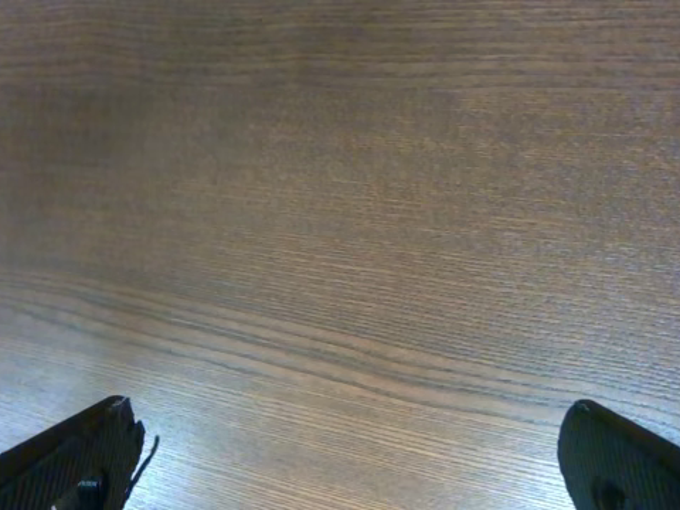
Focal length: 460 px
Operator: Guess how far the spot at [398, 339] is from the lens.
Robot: 25.2 centimetres
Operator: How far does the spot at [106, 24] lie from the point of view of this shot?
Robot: 30.3 centimetres
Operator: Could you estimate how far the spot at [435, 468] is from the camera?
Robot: 24.8 centimetres
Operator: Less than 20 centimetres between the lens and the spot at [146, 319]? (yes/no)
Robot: No
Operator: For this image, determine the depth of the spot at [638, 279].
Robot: 21.6 centimetres
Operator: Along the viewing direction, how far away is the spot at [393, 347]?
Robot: 25.3 centimetres
